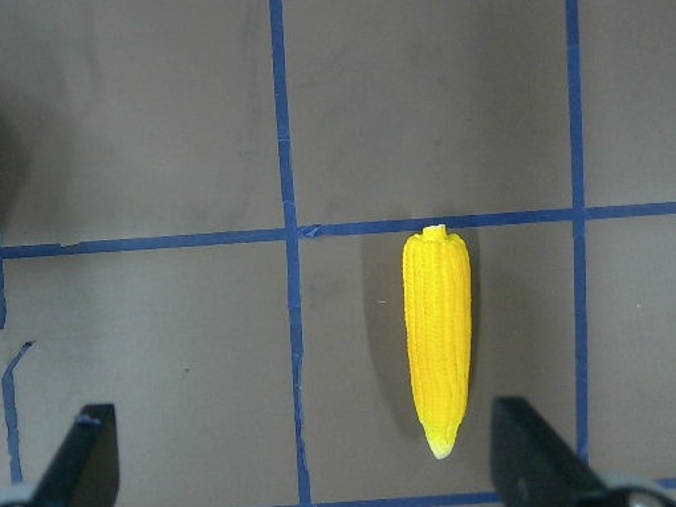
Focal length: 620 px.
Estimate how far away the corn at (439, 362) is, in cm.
50.0
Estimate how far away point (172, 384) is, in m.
0.51
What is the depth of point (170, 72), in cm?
49.4
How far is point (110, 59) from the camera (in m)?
0.49
